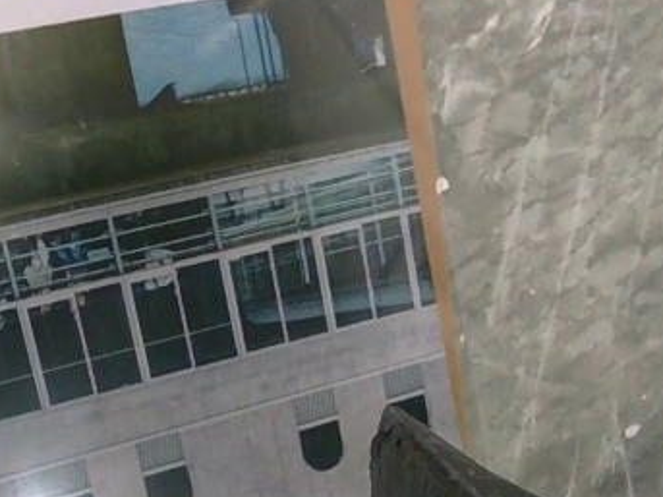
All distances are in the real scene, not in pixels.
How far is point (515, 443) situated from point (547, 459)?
18 mm

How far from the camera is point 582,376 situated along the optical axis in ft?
1.20

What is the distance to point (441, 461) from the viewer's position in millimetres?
115

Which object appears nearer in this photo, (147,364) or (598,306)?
(147,364)

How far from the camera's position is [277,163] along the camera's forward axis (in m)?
0.30

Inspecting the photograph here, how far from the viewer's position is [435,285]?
33.1cm

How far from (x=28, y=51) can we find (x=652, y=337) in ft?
0.92

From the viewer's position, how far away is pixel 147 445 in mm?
285

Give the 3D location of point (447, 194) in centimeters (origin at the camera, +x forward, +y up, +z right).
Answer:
(33.7, 2.0, 4.3)

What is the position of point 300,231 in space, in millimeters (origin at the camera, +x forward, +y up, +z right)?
(307, 6, -12)

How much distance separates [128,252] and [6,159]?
0.05 metres

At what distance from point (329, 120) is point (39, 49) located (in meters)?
0.10

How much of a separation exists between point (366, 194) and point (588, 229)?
105mm

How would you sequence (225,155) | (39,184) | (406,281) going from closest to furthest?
(39,184) < (225,155) < (406,281)

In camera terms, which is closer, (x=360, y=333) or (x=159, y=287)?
(x=159, y=287)

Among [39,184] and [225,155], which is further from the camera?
[225,155]

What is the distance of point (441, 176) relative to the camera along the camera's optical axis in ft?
1.10

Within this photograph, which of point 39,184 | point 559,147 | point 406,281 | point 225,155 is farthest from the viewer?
point 559,147

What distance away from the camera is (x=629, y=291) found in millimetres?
374

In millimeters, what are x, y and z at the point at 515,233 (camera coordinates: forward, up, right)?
(350, 5, 71)

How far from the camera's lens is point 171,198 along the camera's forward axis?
28.7 cm

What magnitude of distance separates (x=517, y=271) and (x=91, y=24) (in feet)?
0.62

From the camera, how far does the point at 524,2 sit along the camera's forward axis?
1.141 feet
